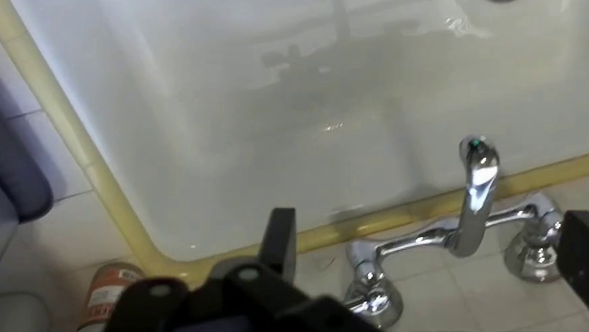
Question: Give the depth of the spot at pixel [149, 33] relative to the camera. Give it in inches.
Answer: The spot at pixel [149, 33] is at a depth of 26.4in.

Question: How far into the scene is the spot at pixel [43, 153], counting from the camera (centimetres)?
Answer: In this image, the depth of the spot at pixel [43, 153] is roughly 55.8cm.

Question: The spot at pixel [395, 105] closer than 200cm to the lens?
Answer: Yes

